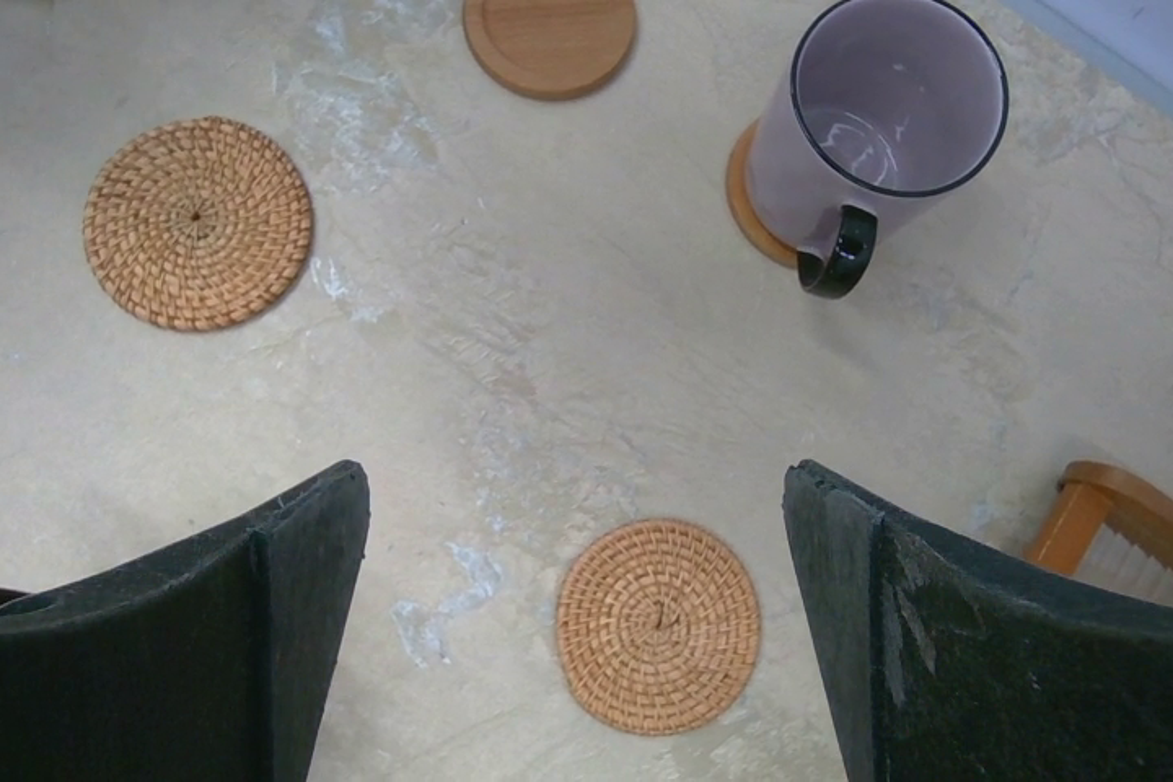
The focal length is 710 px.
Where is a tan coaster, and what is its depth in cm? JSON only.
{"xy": [197, 204], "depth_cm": 34.2}
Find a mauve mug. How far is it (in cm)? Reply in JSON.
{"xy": [883, 118], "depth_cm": 34.7}
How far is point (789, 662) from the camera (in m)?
0.341
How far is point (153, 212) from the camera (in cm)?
34.1
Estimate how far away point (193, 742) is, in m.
0.082
